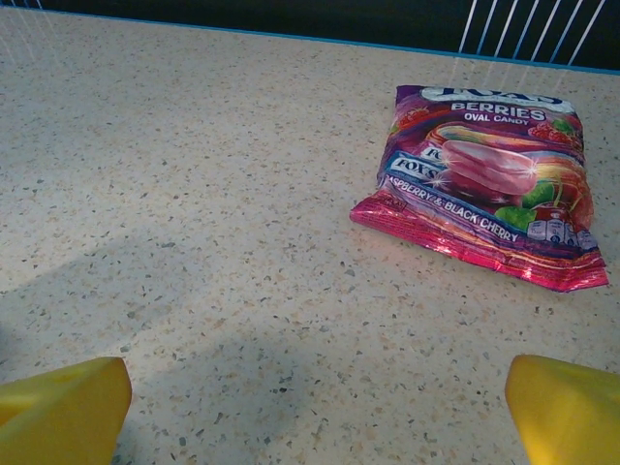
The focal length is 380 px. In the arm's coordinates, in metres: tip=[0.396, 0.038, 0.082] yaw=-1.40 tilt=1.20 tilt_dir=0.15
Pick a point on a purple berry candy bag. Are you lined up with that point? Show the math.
Purple berry candy bag: at (484, 185)
Going straight down, the gripper lands at: (309, 451)
Gap right in the image ≈ 0.091 m
Gap up in the image ≈ 0.118 m
Image right, in the arm's axes = (cos(yaw), sin(yaw)) = (cos(-1.40), sin(-1.40)) = (0.170, -0.985)
Image up, in the arm's axes = (-sin(yaw), cos(yaw)) = (0.985, 0.170)
Move = gap right · image right + gap up · image up = 0.091 · (0.170, -0.985) + 0.118 · (0.985, 0.170) = (0.132, -0.070) m
Goal = tip + move = (0.396, 0.038) + (0.132, -0.070) = (0.528, -0.032) m
Distance to move = √(0.132² + (-0.070)²) = 0.149 m
Lined up (within 0.02 m)? 0.149 ≥ 0.02, so no
